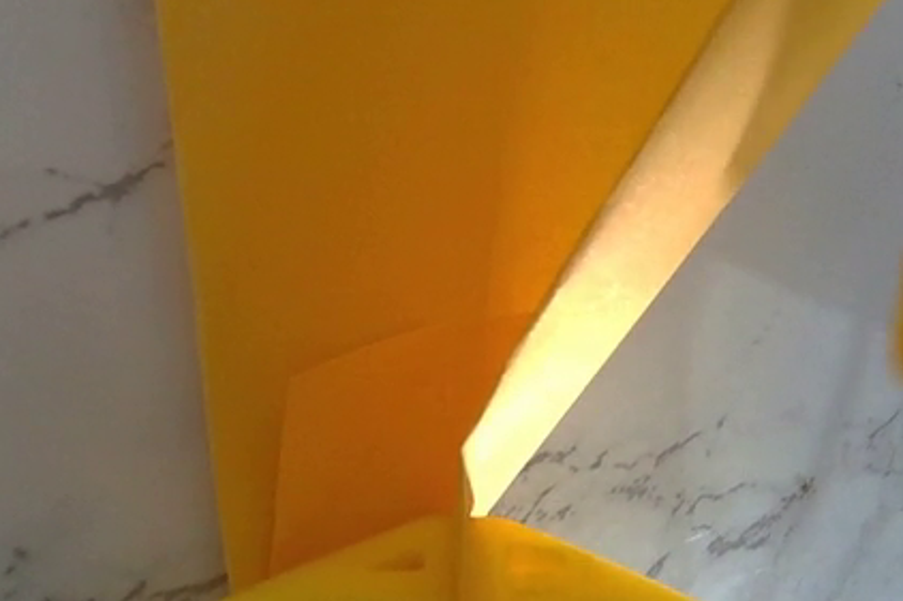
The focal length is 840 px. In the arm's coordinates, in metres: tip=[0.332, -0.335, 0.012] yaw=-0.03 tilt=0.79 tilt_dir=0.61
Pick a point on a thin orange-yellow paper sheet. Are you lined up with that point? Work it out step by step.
Thin orange-yellow paper sheet: pixel (441, 7)
Where the gripper would land, going straight down: (457, 560)
Offset right in the picture ~ -0.005 m
Offset up in the picture ~ 0.061 m
Picture right, in the arm's axes = (cos(yaw), sin(yaw)) = (cos(-0.03), sin(-0.03)) = (1.000, -0.030)
Picture up, in the arm's axes = (-sin(yaw), cos(yaw)) = (0.030, 1.000)
Move = offset right * picture right + offset up * picture up = -0.005 * (1.000, -0.030) + 0.061 * (0.030, 1.000) = (-0.003, 0.061) m
Goal = tip + move = (0.332, -0.335) + (-0.003, 0.061) = (0.329, -0.274) m
Distance to move = sqrt((-0.003)**2 + 0.061**2) = 0.061 m
Lined up (within 0.02 m)? 0.061 >= 0.02, so no
